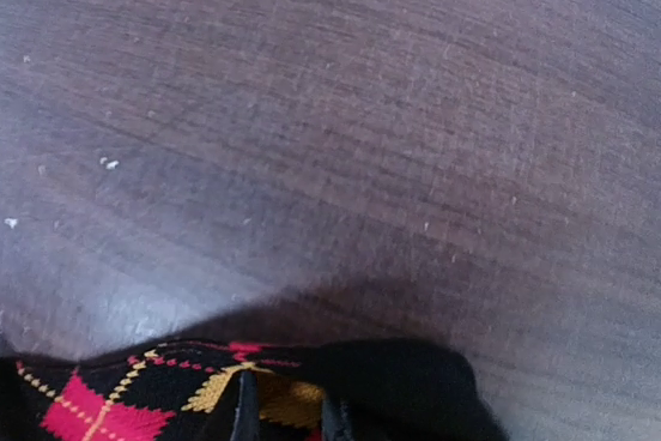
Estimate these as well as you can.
Which direction and how far sideways to align the fingertips with the fabric at pixel (183,399)?
From here, 2.8 cm to the left.
So how far away from us is the fabric at pixel (183,399) in this picture?
It's roughly 9.4 cm from the lens.
Along the gripper frame's vertical axis, how far is the fabric at pixel (183,399) from where the gripper points?
Looks like 0.7 cm down.
